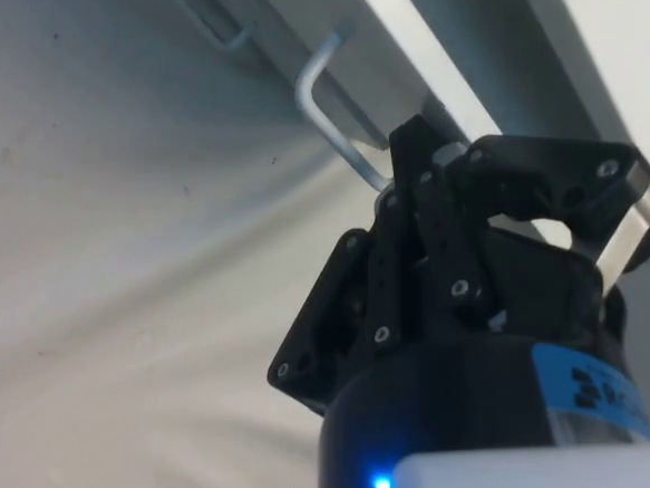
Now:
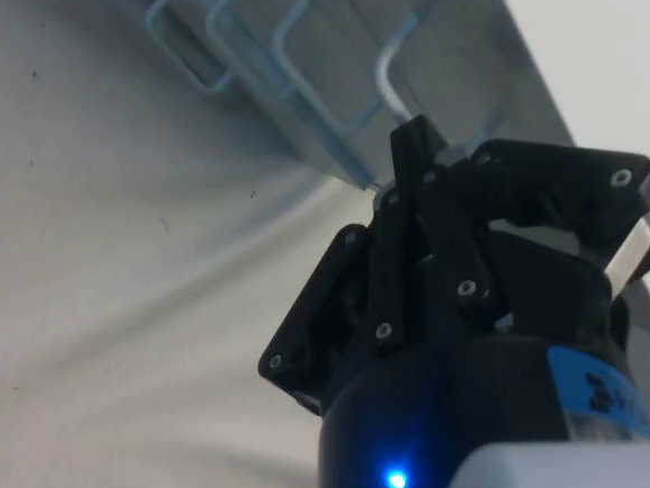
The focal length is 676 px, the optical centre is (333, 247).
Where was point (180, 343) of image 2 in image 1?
[201, 310]
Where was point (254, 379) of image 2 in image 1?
hidden
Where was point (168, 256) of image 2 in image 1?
[189, 222]
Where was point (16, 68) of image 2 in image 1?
[37, 29]
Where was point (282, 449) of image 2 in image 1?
[305, 422]
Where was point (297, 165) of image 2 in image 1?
[316, 132]
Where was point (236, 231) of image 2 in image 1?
[256, 198]
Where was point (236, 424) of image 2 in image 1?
[259, 395]
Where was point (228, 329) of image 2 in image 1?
[249, 298]
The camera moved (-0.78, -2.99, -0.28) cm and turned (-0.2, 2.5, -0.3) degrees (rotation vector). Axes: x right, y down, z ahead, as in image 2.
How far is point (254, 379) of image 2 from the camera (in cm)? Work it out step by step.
Same point in image 1: hidden, so can't triangulate
Depth ≈ 63.5 cm
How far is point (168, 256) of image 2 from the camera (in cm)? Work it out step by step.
Same point in image 1: (189, 222)
Lens distortion: small
With the camera's turn undone = (189, 222) rotated by (0.2, -2.5, 0.3) degrees = (158, 219)
Parallax in y = 219 - 256 = -37 px
Pixels from centre = 219 - 247 = -28 px
Depth = (focal length * move down - pixels from centre * move ahead) / parallax = (676 * (-2.99) - (-28) * (-0.28)) / (-37) = (-2021.24 - 7.84) / (-37) = -2029.08 / (-37) = 54.8 cm
